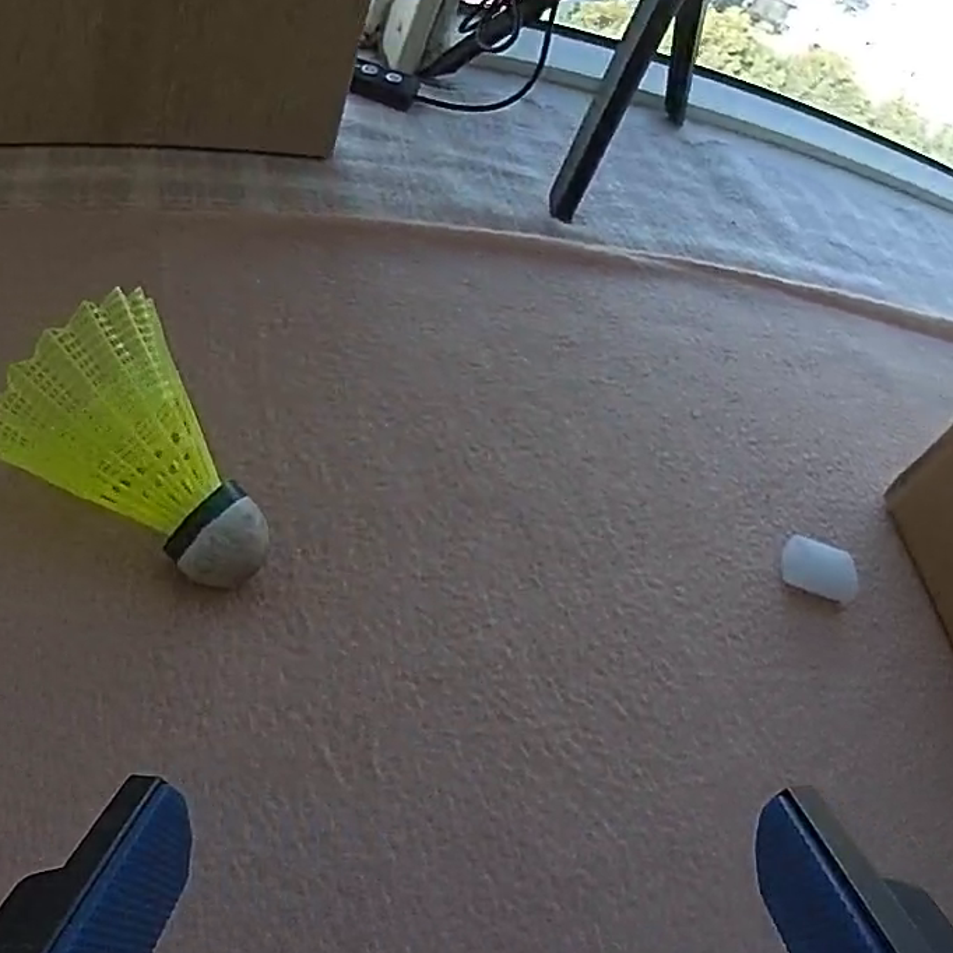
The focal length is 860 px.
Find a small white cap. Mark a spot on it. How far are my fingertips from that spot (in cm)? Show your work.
Where the fingertips would meet: at (473, 777), depth ≈ 13.1 cm
Small white cap: at (225, 554), depth ≈ 22.1 cm
Forward = object depth - fingertip depth = 22.1 - 13.1 = 9.0 cm
Right of the fingertips ≈ -6.5 cm
Down from the fingertips ≈ -3.4 cm
Total distance = sqrt(forward^2 + right^2 + down^2) = sqrt(9.0^2 + (-6.5)^2 + (-3.4)^2) = 11.6 cm
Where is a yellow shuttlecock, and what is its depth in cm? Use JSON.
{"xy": [92, 415], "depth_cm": 20.2}
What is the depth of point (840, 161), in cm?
58.8
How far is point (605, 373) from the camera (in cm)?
33.4
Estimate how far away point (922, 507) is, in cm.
33.0
